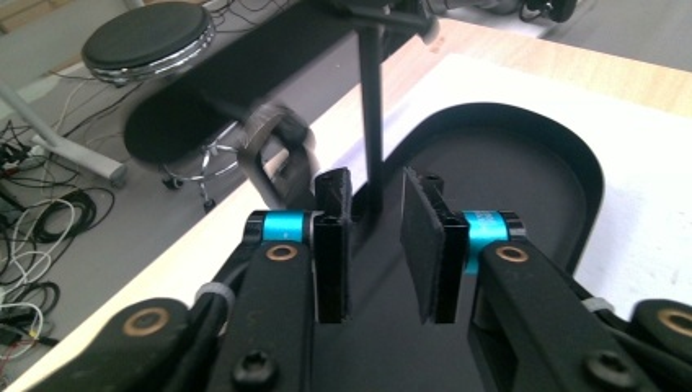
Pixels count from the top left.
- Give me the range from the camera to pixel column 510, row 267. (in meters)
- Depth: 0.07 meters.
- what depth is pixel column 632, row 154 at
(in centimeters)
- 31 centimeters.
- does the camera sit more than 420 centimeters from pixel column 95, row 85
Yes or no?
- no
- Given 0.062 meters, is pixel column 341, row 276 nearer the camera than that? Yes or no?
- no
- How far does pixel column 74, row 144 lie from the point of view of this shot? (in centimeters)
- It's 131 centimeters away.
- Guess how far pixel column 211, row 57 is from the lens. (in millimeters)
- 101 millimeters, roughly.
